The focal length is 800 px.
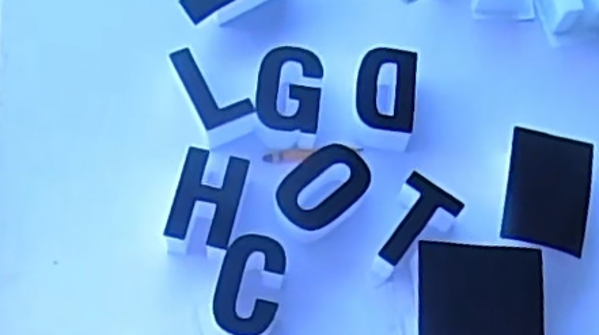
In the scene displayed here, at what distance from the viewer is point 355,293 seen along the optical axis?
0.681m

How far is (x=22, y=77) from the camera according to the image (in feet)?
2.401

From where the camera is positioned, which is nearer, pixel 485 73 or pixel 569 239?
pixel 569 239

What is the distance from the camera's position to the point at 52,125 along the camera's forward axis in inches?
28.33

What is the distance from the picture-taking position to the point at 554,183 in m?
0.688

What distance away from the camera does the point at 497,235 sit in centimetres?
67.8

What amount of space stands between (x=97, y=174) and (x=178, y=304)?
141 mm

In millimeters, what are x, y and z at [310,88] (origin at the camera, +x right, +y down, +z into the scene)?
(10, -70, 711)

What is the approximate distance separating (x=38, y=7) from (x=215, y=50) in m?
0.180

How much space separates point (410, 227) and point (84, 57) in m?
0.345

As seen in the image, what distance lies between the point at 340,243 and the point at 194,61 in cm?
20.7

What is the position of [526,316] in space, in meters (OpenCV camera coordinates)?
(0.182, 0.120, 0.644)

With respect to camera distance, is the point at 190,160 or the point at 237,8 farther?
the point at 237,8

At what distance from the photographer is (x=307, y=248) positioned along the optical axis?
68.9 centimetres

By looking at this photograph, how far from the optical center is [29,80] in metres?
0.732

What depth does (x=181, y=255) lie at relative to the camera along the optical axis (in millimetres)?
682

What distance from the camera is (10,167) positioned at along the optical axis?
69.3 centimetres

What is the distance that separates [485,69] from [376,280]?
241 millimetres

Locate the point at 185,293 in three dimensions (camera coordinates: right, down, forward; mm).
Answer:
(-96, 106, 668)

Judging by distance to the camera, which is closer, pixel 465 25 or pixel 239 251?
pixel 239 251
